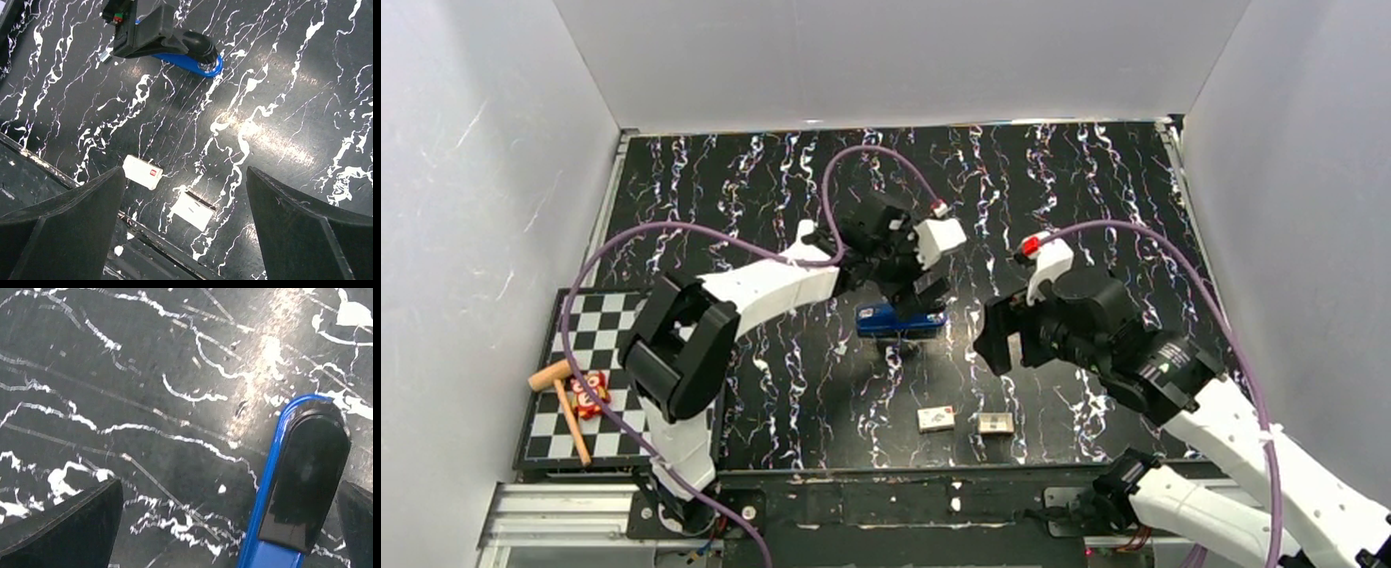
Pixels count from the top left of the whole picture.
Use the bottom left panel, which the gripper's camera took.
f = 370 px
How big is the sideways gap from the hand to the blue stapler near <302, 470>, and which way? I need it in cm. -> I'd say 3.0 centimeters right.
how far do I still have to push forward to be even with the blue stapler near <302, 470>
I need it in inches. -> It's 0.3 inches.
